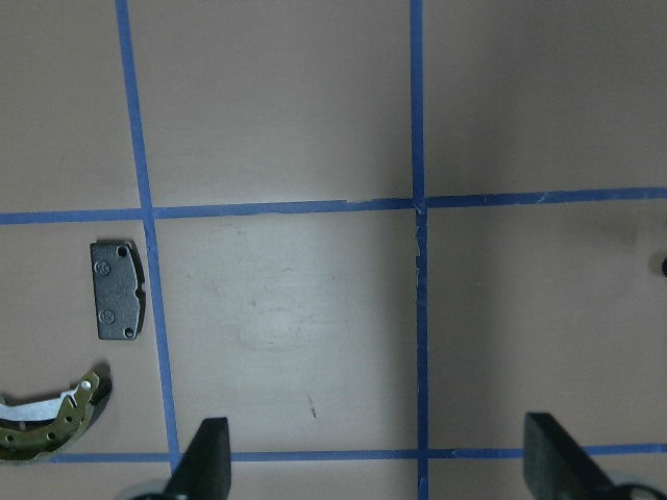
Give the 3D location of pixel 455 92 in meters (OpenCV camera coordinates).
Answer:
(0.099, -0.132, 0.400)

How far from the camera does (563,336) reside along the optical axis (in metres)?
0.44

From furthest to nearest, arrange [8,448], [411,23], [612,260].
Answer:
[8,448] → [612,260] → [411,23]

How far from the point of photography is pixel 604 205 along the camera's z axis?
412 millimetres

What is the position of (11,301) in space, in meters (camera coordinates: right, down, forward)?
(-0.302, 0.046, 0.449)

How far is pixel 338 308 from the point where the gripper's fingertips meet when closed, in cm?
27.9

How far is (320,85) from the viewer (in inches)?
15.84

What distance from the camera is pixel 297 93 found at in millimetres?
404

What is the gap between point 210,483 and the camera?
12.3cm

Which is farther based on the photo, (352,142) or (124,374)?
(124,374)

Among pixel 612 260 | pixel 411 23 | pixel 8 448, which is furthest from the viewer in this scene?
pixel 8 448

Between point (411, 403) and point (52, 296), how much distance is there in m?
0.35

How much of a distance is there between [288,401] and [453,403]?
6.13 inches

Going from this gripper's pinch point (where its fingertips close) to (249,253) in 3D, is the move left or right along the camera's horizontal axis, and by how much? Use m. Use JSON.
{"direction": "left", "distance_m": 0.090}

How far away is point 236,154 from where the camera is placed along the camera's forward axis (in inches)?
16.38

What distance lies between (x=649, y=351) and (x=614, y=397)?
0.05 metres

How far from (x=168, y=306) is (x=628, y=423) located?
44.1 centimetres

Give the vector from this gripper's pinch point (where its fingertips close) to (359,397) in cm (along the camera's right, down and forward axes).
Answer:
(0.9, 7.9, 29.4)

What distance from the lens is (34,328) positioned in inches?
17.84

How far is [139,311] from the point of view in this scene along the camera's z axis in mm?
437

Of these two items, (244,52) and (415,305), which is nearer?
(244,52)

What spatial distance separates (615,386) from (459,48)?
0.33 m

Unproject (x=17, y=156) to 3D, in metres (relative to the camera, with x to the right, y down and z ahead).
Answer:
(-0.280, -0.084, 0.423)

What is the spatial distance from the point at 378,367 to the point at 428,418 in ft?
0.23

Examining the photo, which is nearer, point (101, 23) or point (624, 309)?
point (101, 23)

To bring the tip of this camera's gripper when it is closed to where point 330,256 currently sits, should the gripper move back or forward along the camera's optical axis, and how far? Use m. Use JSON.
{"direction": "forward", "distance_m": 0.270}

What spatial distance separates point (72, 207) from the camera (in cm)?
43.0
